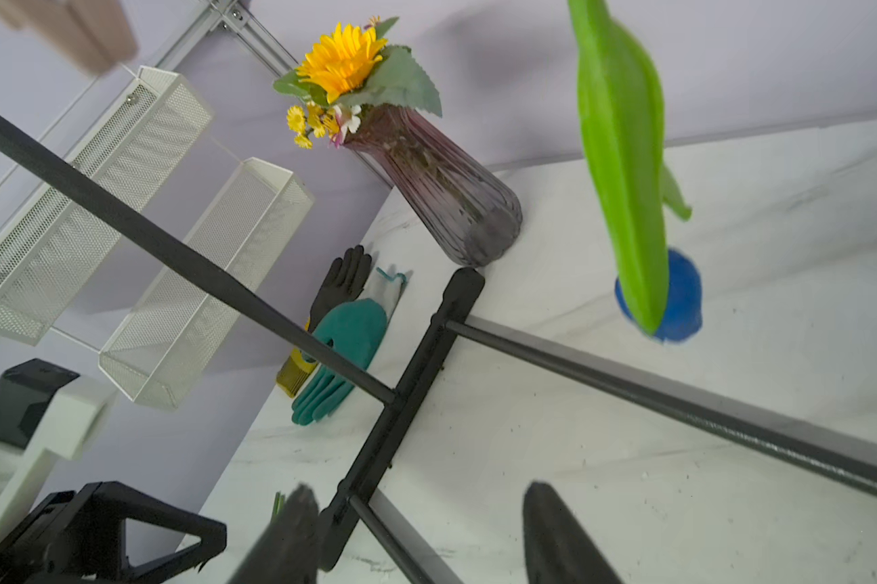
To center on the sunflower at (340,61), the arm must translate left.
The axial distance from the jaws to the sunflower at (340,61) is 32.1 centimeters.
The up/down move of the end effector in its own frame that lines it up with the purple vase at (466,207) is 9.2 centimeters down.
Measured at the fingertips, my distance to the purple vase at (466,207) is 40.8 centimeters.
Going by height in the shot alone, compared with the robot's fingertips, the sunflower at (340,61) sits higher.
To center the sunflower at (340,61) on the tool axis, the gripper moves 6.3 centimeters left and 5.2 centimeters up.
